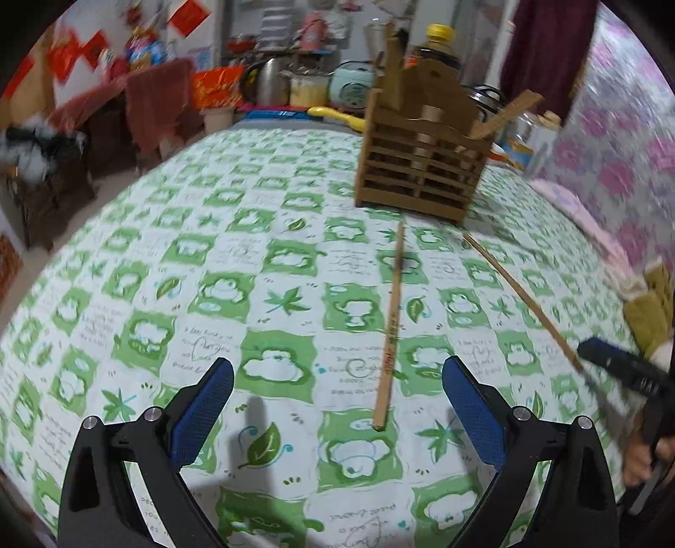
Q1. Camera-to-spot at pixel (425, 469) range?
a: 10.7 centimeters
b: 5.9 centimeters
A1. a

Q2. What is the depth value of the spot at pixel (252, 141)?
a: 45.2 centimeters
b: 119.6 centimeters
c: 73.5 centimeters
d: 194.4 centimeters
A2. a

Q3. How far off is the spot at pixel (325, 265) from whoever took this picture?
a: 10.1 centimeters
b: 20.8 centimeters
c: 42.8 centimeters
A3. b

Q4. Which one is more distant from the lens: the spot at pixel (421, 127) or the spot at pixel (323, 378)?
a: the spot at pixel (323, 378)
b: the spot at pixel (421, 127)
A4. b

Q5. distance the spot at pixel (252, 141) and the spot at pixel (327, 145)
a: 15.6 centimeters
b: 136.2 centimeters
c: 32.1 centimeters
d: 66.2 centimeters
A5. a

